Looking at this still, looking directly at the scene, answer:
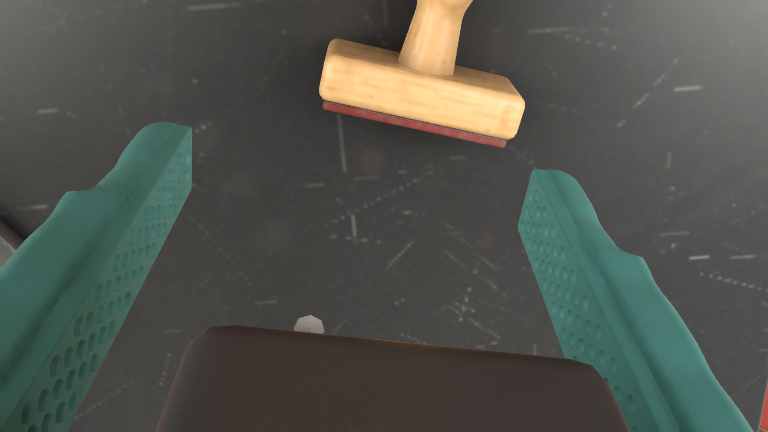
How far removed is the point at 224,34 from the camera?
22.7 cm

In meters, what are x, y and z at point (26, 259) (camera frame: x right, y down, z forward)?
(-0.055, 0.007, 0.106)

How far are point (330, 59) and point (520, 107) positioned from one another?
58 mm

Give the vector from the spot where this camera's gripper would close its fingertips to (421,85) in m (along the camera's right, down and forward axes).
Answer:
(0.017, -0.029, 0.037)

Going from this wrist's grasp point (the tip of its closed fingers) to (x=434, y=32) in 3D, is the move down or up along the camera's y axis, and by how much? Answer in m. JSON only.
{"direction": "up", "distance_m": 0.045}

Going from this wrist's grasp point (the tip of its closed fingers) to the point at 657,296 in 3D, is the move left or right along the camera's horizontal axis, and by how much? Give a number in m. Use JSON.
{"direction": "right", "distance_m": 0.054}

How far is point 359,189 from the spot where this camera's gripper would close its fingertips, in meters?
0.082

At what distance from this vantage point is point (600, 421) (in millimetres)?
46

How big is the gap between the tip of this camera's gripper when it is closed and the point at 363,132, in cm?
7.6

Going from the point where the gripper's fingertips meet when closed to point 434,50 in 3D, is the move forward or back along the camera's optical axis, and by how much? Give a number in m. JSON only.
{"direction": "forward", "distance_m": 0.039}

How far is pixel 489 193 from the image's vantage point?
0.253 metres

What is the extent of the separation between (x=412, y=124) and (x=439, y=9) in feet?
0.113

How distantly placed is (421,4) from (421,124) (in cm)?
3.5

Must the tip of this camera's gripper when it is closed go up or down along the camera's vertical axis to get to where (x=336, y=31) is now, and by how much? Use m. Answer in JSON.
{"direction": "up", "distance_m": 0.051}

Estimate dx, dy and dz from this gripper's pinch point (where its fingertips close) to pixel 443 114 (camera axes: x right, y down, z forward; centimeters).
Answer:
(2.3, -2.1, 4.1)

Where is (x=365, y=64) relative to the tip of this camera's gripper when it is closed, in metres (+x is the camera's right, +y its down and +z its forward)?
(0.000, -0.035, 0.035)

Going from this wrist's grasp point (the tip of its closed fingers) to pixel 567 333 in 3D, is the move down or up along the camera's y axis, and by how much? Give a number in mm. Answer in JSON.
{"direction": "down", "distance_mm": 31}

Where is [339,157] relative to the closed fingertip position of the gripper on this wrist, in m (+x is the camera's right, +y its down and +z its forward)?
(-0.010, -0.012, 0.077)

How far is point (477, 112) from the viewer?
8.22 inches

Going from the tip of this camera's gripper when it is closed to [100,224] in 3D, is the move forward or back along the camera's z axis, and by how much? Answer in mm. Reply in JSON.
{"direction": "back", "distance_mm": 51}
